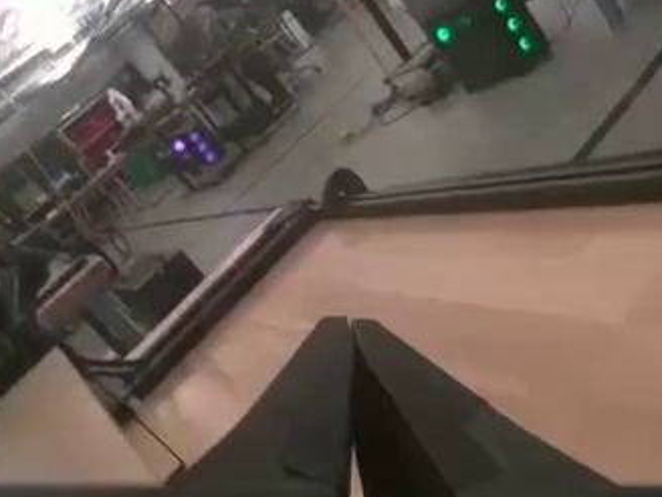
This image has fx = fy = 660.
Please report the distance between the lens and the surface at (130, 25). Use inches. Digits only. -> 145.7
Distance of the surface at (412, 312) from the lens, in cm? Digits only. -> 50.5
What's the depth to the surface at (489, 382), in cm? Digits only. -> 38.5
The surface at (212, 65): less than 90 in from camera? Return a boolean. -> False
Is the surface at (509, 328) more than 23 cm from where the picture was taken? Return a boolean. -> True
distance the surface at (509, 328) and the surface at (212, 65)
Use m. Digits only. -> 3.692
